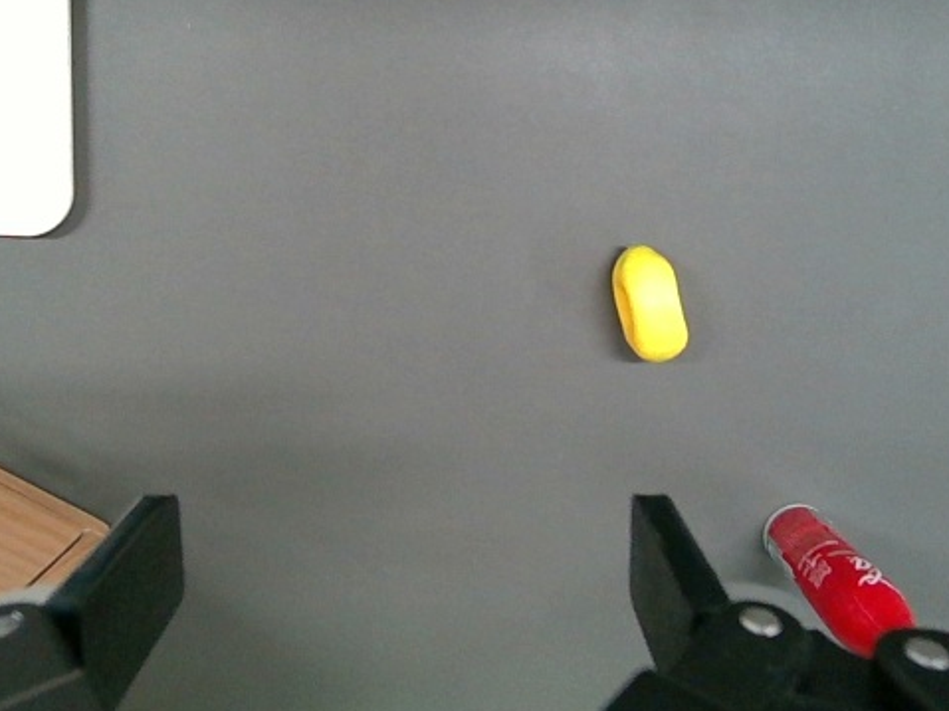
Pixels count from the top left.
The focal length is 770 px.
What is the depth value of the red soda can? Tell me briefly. Depth: 48.9 cm.
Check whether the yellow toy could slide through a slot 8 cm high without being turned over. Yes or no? Yes.
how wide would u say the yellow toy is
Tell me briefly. Around 4.4 cm across.
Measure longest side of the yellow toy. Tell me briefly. 8.3 cm end to end.
